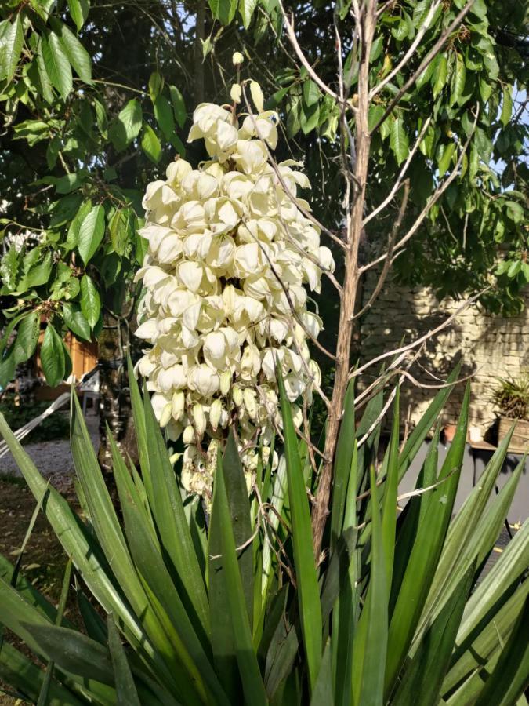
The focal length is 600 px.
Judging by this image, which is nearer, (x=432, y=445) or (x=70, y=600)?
(x=432, y=445)

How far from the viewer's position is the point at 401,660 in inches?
35.2

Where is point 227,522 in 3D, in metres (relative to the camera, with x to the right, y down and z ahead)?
(-0.05, 0.22, 0.77)

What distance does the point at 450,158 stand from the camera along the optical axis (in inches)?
85.6

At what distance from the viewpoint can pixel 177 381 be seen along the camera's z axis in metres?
1.04

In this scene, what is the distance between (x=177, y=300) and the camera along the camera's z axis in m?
1.00

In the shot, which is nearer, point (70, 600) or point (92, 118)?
point (92, 118)

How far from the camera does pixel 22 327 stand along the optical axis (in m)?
1.70

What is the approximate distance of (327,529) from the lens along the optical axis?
102 cm

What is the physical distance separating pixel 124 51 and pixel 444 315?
465 centimetres

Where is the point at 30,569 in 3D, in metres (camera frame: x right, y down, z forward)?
(-1.28, 1.19, 3.28)

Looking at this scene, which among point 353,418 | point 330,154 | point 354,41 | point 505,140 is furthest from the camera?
point 330,154

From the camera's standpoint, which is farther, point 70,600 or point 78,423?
point 70,600

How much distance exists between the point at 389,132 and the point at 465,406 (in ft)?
4.52

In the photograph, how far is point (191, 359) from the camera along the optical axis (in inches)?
41.5

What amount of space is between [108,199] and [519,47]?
2.65m

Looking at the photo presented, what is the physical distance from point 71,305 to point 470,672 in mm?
1397

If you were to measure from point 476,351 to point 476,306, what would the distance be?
79cm

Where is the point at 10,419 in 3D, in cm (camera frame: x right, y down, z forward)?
(-356, 93, 836)

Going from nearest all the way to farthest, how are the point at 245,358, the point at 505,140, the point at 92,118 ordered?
the point at 245,358 < the point at 92,118 < the point at 505,140

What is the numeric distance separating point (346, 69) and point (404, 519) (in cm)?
169

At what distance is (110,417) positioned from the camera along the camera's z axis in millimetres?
2791

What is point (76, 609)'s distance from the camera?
279cm
